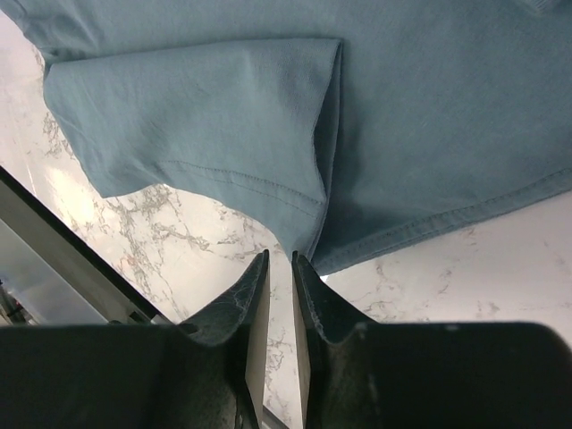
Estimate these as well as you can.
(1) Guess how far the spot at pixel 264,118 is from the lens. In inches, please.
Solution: Roughly 5.7 inches from the viewpoint.
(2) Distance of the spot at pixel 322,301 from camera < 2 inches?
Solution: No
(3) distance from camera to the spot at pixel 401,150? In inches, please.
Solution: 5.3 inches, roughly.
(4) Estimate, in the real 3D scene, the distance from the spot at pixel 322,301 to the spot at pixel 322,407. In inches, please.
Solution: Roughly 1.3 inches in a straight line.
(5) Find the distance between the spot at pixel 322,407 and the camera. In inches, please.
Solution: 2.4 inches from the camera.
